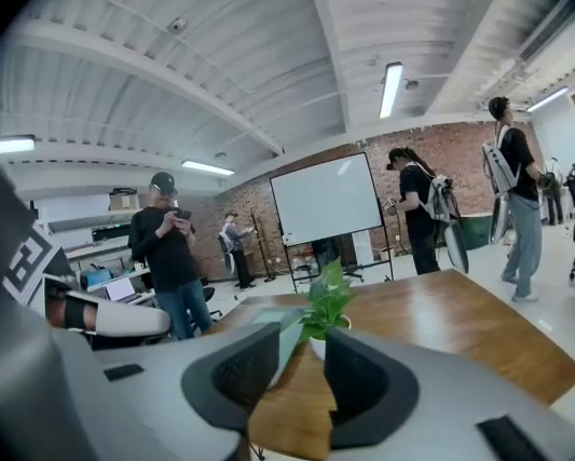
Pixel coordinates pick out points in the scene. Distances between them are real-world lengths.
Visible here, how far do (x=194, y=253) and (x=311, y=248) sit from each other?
4.340 m

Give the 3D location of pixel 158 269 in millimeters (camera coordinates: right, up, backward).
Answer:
(-947, -262, -1020)

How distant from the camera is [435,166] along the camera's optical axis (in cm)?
253.1

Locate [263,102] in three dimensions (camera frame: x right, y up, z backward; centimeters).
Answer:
(-40.9, 201.4, -224.2)

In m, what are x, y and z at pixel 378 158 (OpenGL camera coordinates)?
(1.878, 1.572, -3.027)

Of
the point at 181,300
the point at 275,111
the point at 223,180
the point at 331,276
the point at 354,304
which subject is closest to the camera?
the point at 331,276

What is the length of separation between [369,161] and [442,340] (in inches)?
142.84

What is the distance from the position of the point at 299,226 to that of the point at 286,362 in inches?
71.25

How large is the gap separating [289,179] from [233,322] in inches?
72.07

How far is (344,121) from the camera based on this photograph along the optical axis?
2818 mm

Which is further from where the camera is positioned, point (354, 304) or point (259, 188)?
point (259, 188)

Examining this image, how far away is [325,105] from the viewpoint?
2544 millimetres

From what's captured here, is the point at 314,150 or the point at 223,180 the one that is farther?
the point at 223,180

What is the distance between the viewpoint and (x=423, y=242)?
42.57 inches

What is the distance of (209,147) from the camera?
3.103m

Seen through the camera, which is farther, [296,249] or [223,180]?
[223,180]

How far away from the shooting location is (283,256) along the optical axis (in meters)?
4.046

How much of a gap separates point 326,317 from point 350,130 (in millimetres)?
3958

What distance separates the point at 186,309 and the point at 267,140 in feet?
10.502

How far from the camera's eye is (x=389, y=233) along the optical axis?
3.008m

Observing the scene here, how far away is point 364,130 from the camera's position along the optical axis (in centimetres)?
307.2

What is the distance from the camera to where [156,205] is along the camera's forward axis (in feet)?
3.642

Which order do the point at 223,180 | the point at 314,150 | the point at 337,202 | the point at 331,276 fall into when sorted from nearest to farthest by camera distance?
the point at 331,276
the point at 337,202
the point at 314,150
the point at 223,180
